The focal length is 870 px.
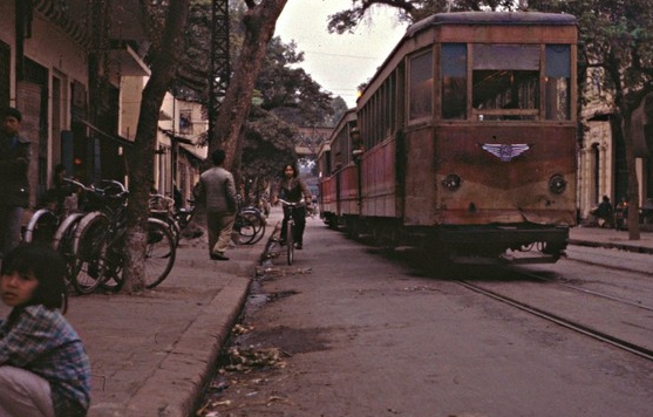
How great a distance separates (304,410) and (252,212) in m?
15.7

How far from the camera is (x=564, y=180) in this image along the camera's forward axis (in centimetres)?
1115

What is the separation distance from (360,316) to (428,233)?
4.08 m

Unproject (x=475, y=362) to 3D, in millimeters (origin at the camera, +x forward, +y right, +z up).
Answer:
(5471, 934, -966)

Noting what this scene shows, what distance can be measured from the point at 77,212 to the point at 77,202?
5.43 feet

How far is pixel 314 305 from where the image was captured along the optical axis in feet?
29.4

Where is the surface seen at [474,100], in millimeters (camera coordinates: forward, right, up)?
(11233, 1906, 1399)

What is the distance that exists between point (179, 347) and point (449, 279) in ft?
20.6

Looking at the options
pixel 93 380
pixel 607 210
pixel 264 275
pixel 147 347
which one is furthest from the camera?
pixel 607 210

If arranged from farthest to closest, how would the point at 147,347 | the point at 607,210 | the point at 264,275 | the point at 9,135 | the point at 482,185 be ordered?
the point at 607,210, the point at 264,275, the point at 482,185, the point at 9,135, the point at 147,347

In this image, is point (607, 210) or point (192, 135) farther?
point (192, 135)

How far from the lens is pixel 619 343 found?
6053mm

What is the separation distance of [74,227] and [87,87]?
45.3ft

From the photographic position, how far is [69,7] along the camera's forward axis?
58.0ft

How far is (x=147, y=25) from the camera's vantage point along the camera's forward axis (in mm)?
18724

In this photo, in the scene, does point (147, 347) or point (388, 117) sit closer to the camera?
point (147, 347)

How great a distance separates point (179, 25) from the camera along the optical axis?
8.80 meters

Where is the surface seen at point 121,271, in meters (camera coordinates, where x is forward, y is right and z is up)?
(8.90, -2.07, -0.63)

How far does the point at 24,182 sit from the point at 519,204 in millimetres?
5964

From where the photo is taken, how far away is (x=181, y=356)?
17.4 feet

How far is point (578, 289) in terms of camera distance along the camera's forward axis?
386 inches

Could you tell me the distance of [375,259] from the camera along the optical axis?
51.4ft

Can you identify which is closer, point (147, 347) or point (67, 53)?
point (147, 347)
